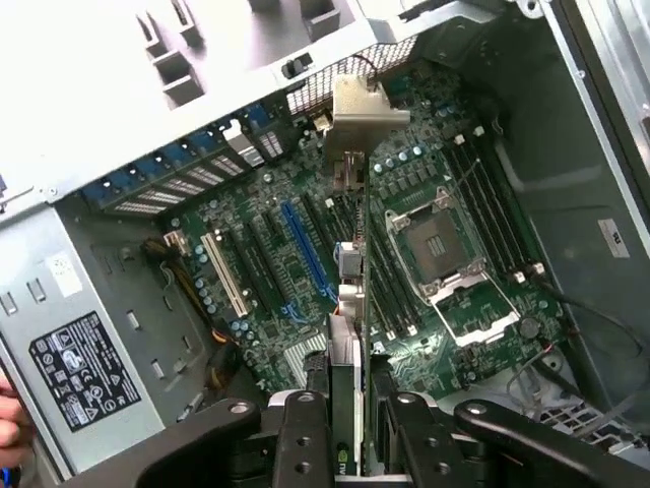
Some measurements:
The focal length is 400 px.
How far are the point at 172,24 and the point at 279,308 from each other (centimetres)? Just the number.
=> 30.2
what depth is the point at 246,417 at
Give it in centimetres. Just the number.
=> 9.7
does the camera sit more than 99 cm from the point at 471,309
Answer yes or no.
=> no
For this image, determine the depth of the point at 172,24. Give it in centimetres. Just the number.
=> 39.4
